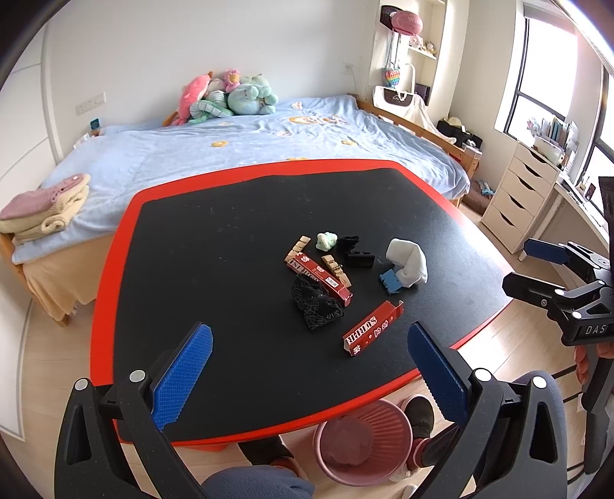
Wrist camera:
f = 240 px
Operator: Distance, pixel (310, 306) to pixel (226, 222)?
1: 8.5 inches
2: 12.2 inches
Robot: 1: 8.5 inches
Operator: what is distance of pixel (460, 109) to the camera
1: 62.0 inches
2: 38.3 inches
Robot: 1: 62.0 inches
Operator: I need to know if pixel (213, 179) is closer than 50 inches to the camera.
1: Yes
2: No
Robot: 1: Yes
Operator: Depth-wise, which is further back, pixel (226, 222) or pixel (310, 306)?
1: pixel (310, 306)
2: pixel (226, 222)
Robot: 2: pixel (226, 222)
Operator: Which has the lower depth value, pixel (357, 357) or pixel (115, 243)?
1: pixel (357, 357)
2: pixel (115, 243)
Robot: 1: pixel (357, 357)
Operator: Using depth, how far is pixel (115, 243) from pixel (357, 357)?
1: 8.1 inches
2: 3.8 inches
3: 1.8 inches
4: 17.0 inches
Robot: 4: 17.0 inches
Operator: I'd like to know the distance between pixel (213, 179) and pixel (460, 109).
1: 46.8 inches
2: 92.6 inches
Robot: 2: 92.6 inches
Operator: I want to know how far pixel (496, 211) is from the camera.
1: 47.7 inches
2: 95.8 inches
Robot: 1: 47.7 inches
